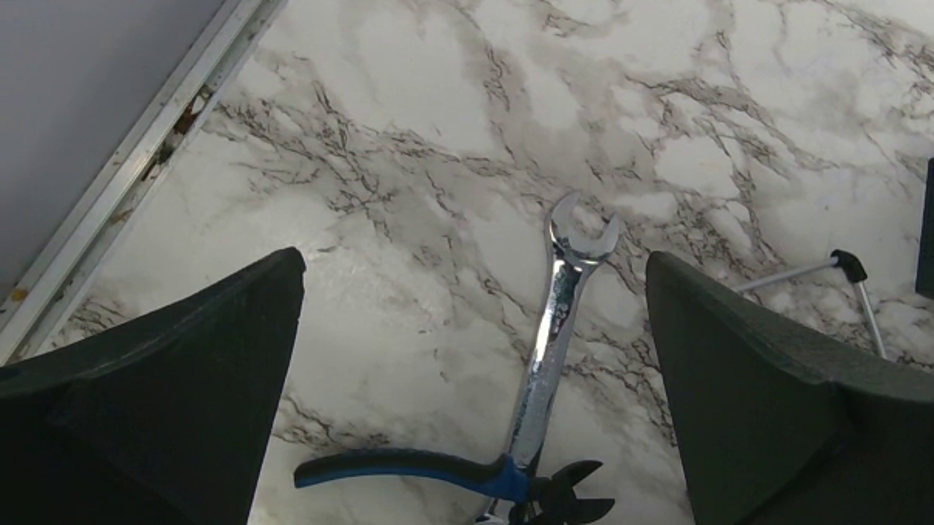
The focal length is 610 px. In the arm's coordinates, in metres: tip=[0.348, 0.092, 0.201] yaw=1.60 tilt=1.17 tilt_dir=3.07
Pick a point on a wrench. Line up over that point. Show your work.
Wrench: pixel (550, 336)
Spot straight below the gripper: (404, 319)
Gap right in the image ~ 0.080 m
Gap up in the image ~ -0.007 m
Image right, in the arm's axes = (cos(yaw), sin(yaw)) = (cos(1.60), sin(1.60)) = (-0.029, 1.000)
Image up, in the arm's axes = (-sin(yaw), cos(yaw)) = (-1.000, -0.029)
Move = gap right * image right + gap up * image up = 0.080 * (-0.029, 1.000) + (-0.007) * (-1.000, -0.029) = (0.005, 0.080) m
Goal = tip + move = (0.348, 0.092) + (0.005, 0.080) = (0.353, 0.172) m
Distance to move = sqrt(0.005**2 + 0.080**2) = 0.080 m
Lined up before moving (within 0.02 m)? 0.080 >= 0.02, so no
